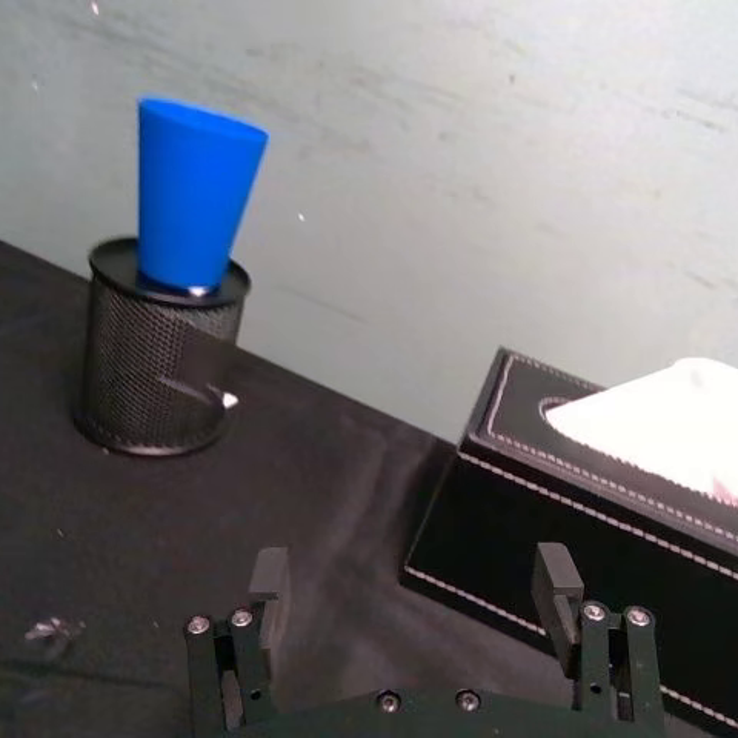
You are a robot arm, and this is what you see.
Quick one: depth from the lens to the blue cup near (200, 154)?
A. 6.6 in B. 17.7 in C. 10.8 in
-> C.
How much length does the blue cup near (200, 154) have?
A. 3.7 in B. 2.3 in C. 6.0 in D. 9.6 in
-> A.
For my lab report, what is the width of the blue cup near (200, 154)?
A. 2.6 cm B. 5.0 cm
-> B.
